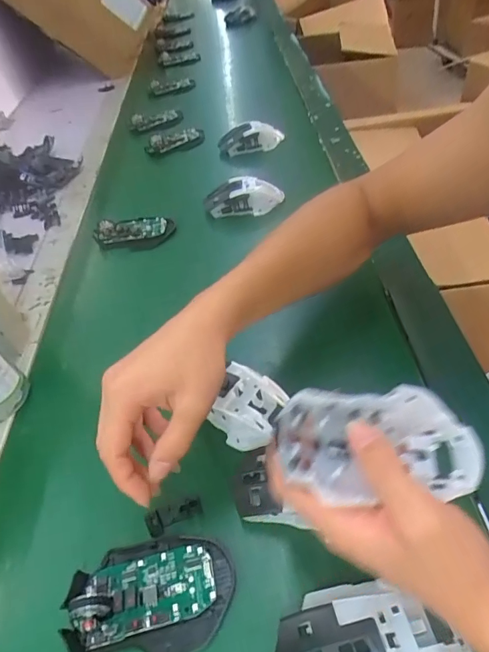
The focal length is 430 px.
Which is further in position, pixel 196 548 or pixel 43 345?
pixel 43 345

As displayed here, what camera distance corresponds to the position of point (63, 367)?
55.1cm

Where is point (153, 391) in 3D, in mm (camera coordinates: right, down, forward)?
(-60, 43, 283)

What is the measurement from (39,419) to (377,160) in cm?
83.0

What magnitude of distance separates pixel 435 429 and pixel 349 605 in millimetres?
118

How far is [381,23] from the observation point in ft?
5.58

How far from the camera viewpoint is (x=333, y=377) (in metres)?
0.49

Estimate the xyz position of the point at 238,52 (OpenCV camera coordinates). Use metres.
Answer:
(-0.021, -0.890, 1.411)

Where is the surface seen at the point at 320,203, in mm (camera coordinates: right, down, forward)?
(70, -112, 397)

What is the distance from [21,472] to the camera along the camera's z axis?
0.47m

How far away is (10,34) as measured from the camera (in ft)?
3.71

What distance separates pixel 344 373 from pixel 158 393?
0.27 meters

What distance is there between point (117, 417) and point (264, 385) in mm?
144

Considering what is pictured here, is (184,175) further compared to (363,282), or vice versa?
(184,175)

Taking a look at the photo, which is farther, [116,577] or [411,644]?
[116,577]

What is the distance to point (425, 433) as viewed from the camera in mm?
271

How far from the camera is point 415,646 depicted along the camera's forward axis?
24.5 cm

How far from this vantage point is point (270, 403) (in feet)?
1.26

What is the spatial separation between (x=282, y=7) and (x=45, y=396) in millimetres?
1935

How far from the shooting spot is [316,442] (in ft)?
0.90

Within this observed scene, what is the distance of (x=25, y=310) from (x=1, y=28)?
97.0 cm

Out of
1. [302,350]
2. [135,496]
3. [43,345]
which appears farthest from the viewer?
[43,345]

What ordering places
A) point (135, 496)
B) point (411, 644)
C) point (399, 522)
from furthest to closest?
point (135, 496) > point (411, 644) > point (399, 522)
